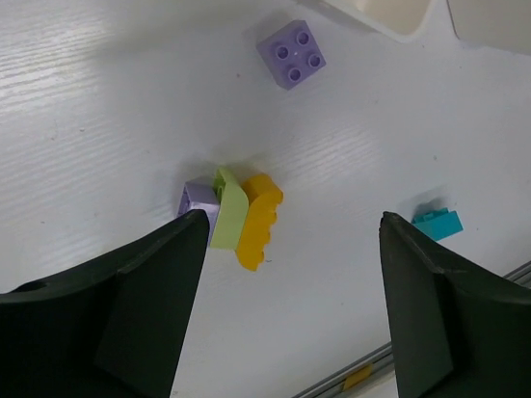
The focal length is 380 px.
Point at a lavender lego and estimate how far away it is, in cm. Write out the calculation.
Pixel: (290, 53)
Endpoints: (277, 31), (307, 77)
Apparent size = sqrt((307 - 277)^2 + (77 - 31)^2) = 55 px
True size ≈ 3.4 cm
Distance from the camera = focal length * true size / apparent size = 380 * 3.4 / 55 = 23.5 cm
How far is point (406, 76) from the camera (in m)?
0.30
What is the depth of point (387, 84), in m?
0.29
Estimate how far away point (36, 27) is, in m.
0.20
